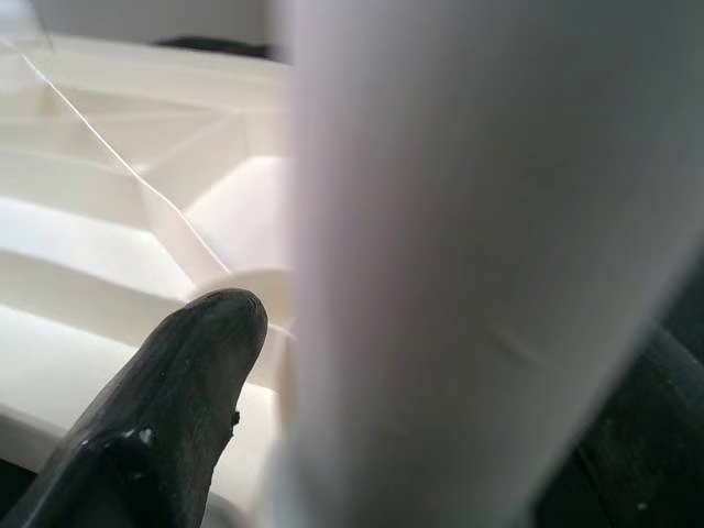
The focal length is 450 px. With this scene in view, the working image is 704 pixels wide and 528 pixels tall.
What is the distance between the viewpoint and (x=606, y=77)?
0.072 metres

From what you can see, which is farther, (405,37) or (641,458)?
(405,37)

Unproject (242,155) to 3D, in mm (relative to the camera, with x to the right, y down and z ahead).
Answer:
(-80, -75, 322)

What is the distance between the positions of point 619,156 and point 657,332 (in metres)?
0.030

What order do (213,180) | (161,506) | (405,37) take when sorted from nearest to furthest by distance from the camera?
(161,506)
(405,37)
(213,180)

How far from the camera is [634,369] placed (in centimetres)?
6.5

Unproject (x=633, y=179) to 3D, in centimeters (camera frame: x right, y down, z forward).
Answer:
(4.9, -1.4, 7.6)

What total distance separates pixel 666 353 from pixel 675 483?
0.057 ft

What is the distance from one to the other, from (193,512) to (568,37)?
0.096 m

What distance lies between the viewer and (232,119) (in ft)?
1.040

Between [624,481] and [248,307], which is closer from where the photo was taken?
[624,481]

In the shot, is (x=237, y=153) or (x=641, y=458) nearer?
(x=641, y=458)

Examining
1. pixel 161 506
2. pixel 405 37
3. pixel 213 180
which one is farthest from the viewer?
pixel 213 180

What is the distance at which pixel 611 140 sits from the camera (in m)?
0.074

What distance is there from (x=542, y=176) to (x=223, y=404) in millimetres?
69

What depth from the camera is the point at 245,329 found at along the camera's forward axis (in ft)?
0.290

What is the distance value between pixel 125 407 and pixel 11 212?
264 mm

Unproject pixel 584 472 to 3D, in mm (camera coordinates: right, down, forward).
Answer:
(37, 34, 69)

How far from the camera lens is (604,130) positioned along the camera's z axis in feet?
0.240

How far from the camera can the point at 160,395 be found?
61 millimetres

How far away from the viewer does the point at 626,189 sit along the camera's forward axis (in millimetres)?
77

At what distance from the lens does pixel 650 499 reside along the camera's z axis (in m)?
0.061
